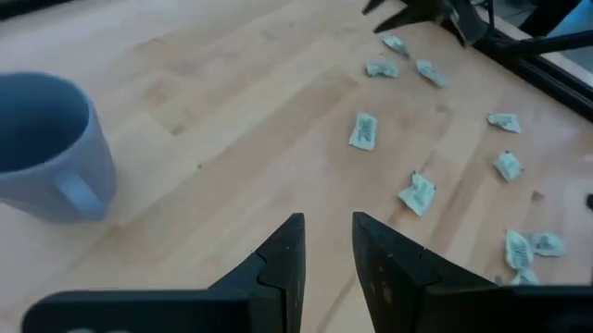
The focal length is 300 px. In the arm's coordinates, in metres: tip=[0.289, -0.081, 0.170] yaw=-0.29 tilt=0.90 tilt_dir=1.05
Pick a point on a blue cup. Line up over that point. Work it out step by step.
Blue cup: pixel (44, 148)
Going straight down, the gripper lands at: (253, 290)
Error right in the picture ≈ -0.192 m
Error up in the picture ≈ 0.107 m
Picture right, in the arm's axes = (cos(yaw), sin(yaw)) = (cos(-0.29), sin(-0.29)) = (0.958, -0.286)
Picture up, in the arm's axes = (-sin(yaw), cos(yaw)) = (0.286, 0.958)
Move = error right × picture right + error up × picture up = -0.192 × (0.958, -0.286) + 0.107 × (0.286, 0.958) = (-0.153, 0.157) m
Goal = tip + move = (0.289, -0.081) + (-0.153, 0.157) = (0.136, 0.076) m
Length of the move = √((-0.153)² + 0.157²) = 0.219 m
Lined up before the move (within 0.02 m)? 0.219 ≥ 0.02, so no
